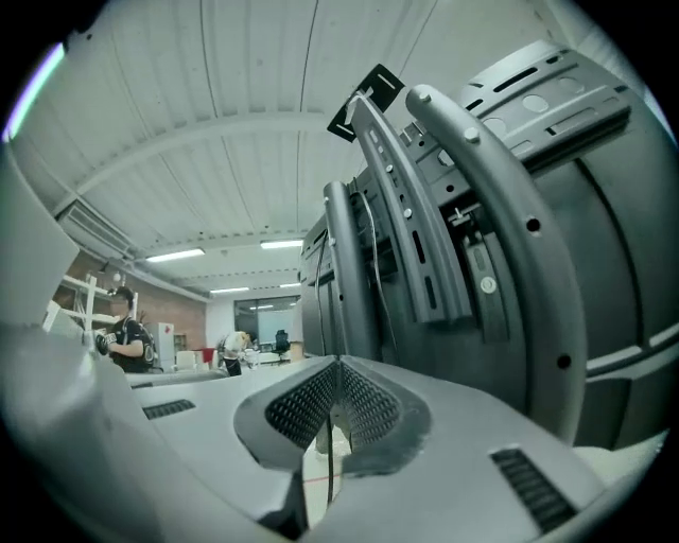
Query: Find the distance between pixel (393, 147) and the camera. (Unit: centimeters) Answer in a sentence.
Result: Looking through the camera, pixel (393, 147) is about 20.9 centimeters away.
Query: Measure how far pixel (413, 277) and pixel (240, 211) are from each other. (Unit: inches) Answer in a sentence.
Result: The Euclidean distance from pixel (413, 277) to pixel (240, 211) measures 102.7 inches.
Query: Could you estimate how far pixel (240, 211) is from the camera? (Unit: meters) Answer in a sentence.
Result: Looking through the camera, pixel (240, 211) is about 2.054 meters away.
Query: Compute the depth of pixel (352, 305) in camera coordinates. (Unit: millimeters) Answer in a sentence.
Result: Pixel (352, 305) has a depth from the camera of 216 millimeters.
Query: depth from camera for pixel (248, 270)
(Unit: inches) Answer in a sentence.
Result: Along the camera's viewing axis, pixel (248, 270) is 165.5 inches out.
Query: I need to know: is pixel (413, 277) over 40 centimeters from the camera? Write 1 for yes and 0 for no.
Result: 0
